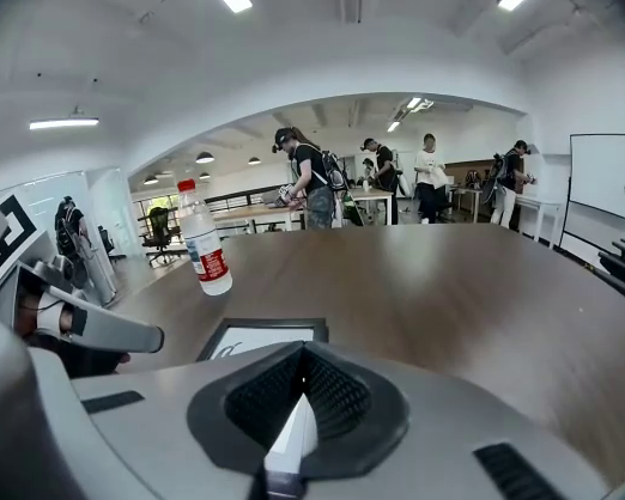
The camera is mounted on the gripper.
> In this picture, how far from the camera is pixel (442, 279) (centimeters)? Format: JSON
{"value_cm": 28.6}
> How much distance lies between pixel (359, 323) and pixel (419, 120), point to point (centimeters)? Format: JSON
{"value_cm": 586.7}
> Can you tell how far pixel (222, 292) is from the camera (centimeters)? Format: JSON
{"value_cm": 33.5}
> What's the distance between pixel (307, 316) and pixel (442, 279) (centimeters)? Format: JSON
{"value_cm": 24.9}
> How far back from the lens is pixel (307, 316) (centimeters)? Format: JSON
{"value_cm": 25.2}
